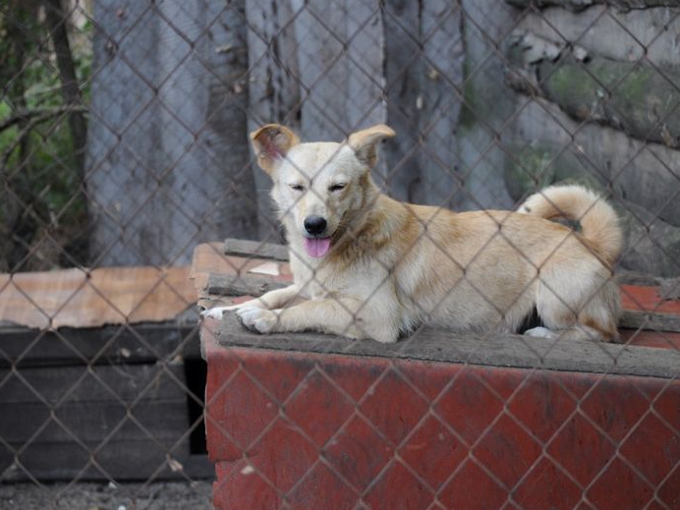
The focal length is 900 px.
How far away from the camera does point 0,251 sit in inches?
299

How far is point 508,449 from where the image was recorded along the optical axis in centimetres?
301

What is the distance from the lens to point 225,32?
6497mm

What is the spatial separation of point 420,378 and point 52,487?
2711 mm

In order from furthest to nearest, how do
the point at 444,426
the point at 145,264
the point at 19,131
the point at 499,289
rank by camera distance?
1. the point at 19,131
2. the point at 145,264
3. the point at 499,289
4. the point at 444,426

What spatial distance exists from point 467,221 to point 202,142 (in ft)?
11.1

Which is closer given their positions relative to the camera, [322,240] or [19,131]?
[322,240]

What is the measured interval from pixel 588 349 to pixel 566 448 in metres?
0.35

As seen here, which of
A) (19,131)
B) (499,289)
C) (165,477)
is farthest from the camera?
(19,131)

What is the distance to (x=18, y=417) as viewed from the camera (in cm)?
476

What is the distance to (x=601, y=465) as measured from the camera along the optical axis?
2998mm

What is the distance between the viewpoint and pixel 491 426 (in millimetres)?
2981

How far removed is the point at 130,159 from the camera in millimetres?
7050

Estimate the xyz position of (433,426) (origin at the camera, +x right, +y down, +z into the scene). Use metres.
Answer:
(0.31, 0.57, 2.99)

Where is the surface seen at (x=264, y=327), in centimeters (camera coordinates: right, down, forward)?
(-26, 25, 306)

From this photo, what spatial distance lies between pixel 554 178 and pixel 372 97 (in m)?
1.35

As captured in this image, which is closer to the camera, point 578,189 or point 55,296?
point 578,189

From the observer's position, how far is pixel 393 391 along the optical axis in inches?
116

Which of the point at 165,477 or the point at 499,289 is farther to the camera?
the point at 165,477

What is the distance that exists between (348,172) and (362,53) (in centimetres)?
308

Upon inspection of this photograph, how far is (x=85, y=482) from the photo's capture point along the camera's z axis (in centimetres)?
484

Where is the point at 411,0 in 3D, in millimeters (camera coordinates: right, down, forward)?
(511, -1826, 6466)

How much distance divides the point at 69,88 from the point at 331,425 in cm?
558
